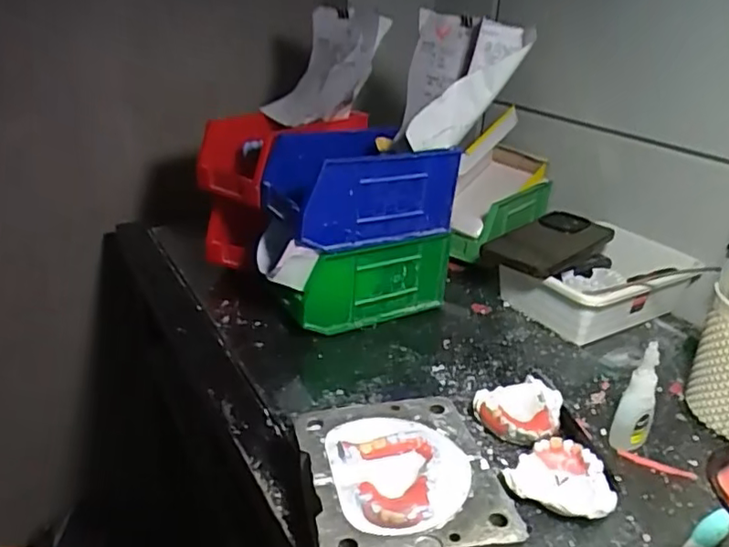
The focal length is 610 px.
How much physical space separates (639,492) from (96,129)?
33.89 inches

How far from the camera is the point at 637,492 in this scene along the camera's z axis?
421 millimetres

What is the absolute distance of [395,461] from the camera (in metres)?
0.389

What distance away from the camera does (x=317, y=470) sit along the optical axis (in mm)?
371

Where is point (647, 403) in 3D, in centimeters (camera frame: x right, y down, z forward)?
(20.6, 9.5, 44.2)

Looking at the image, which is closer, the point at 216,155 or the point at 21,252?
the point at 216,155

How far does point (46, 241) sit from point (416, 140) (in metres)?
0.673

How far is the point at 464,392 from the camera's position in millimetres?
510

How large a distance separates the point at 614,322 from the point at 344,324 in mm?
265

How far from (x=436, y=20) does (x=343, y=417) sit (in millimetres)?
371

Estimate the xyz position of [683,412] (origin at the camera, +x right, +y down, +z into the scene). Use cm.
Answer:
(26.5, 11.5, 50.4)

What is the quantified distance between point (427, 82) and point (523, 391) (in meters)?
0.299

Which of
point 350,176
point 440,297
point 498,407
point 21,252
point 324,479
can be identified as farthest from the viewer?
point 21,252

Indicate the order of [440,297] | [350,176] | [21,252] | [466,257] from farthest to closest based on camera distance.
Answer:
[21,252]
[466,257]
[440,297]
[350,176]

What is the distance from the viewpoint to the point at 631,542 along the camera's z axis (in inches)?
15.13

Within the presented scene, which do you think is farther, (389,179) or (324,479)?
(389,179)

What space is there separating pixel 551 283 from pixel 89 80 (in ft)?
2.294

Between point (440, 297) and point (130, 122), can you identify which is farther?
point (130, 122)

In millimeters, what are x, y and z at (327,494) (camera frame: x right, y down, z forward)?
(-22, 129, 354)

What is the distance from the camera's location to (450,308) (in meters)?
0.635

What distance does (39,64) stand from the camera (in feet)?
2.916

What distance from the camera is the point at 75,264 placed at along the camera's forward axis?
3.060 feet

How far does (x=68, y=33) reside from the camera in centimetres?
86.3
